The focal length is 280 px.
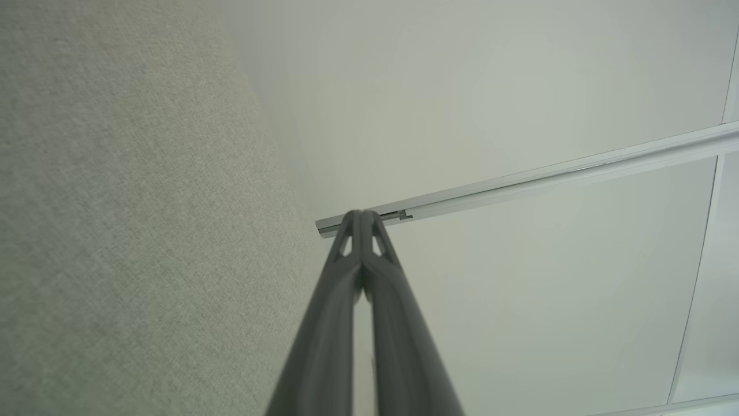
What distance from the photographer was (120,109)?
0.569 feet

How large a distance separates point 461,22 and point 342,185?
17.56 inches

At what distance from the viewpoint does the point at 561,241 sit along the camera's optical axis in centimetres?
75.4

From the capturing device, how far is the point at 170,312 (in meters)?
0.172

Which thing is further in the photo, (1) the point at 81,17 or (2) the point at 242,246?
(2) the point at 242,246

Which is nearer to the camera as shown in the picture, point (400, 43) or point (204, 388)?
point (204, 388)

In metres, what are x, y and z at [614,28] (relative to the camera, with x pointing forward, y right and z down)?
(0.548, 0.491, -0.339)

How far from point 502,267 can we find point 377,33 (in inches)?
27.03

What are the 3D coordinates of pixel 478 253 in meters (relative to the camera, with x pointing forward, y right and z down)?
(0.794, 0.305, 0.160)

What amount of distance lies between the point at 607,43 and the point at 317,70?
0.606 metres

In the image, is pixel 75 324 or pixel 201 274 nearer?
pixel 75 324

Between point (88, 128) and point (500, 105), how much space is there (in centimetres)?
67.4

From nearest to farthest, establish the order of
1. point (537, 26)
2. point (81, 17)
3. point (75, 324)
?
1. point (75, 324)
2. point (81, 17)
3. point (537, 26)

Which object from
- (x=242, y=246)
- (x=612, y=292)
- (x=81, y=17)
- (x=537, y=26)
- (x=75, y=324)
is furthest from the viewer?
(x=612, y=292)

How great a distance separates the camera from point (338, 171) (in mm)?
727

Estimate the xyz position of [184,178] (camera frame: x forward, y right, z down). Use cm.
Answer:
(20.8, -13.7, -1.4)

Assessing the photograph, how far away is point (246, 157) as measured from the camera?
0.980 feet

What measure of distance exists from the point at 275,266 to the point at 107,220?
0.160 meters

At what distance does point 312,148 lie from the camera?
2.315 feet

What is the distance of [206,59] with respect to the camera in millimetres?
282

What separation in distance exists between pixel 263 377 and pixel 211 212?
0.471ft

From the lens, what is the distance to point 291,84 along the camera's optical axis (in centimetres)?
64.8

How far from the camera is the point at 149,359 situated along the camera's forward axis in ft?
0.502
